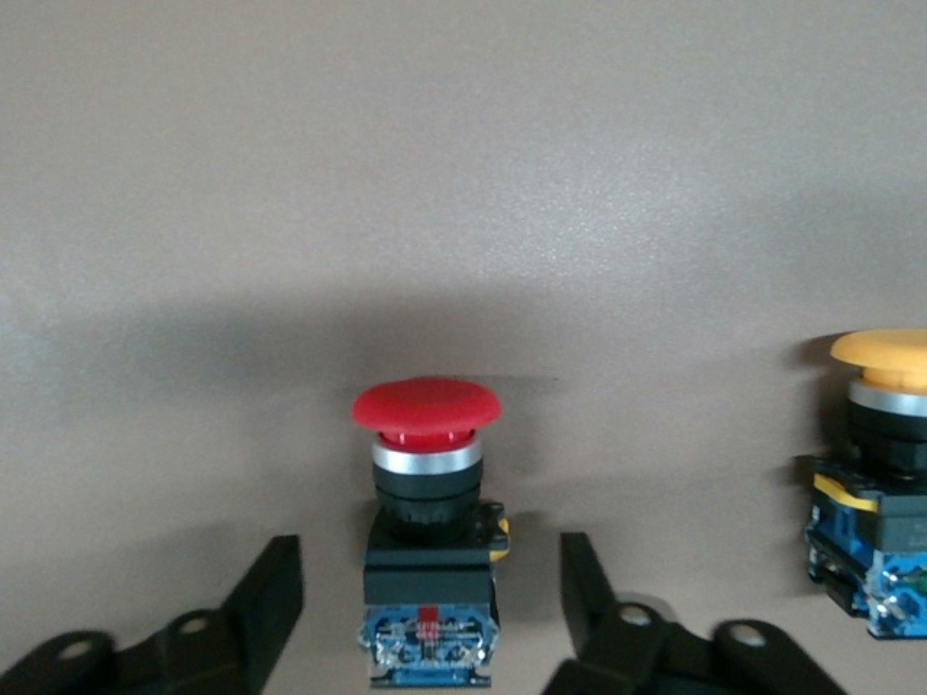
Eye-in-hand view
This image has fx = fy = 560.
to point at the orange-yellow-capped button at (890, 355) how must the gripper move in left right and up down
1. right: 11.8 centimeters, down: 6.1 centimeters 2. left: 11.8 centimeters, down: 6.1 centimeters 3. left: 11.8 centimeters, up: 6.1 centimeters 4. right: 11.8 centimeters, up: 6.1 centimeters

4. right: 11.8 centimeters, up: 6.1 centimeters

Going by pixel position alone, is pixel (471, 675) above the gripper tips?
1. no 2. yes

1. no

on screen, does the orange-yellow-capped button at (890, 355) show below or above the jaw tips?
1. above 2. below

1. above

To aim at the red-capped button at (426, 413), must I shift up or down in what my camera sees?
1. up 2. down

1. up

